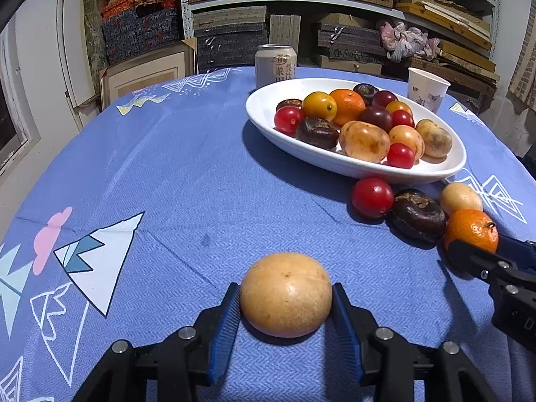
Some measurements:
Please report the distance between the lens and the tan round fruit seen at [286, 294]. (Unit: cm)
9.9
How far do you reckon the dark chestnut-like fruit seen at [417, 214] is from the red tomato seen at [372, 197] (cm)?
3.5
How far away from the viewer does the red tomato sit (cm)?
14.8
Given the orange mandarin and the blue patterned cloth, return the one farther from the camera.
blue patterned cloth
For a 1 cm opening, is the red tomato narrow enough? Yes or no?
no
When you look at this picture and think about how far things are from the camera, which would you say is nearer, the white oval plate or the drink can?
white oval plate
